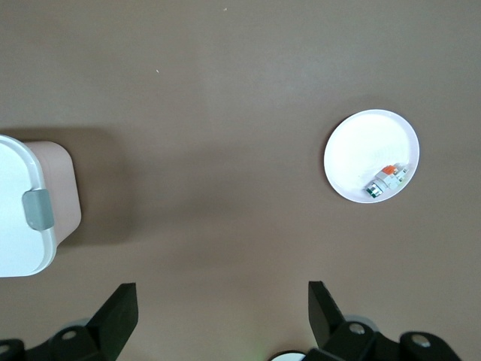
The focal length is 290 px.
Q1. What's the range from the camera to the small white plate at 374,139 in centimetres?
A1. Its depth is about 56.8 cm.

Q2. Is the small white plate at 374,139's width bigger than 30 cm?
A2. nope

